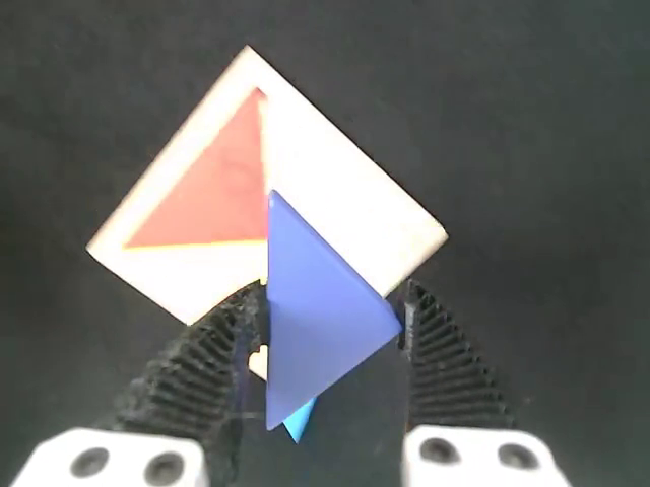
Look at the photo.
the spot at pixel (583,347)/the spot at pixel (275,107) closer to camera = spot at pixel (275,107)
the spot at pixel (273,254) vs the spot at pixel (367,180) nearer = spot at pixel (273,254)
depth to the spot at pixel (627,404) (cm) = 27.6
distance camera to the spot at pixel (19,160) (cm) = 20.4
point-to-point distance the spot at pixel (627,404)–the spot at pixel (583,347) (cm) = 5.4
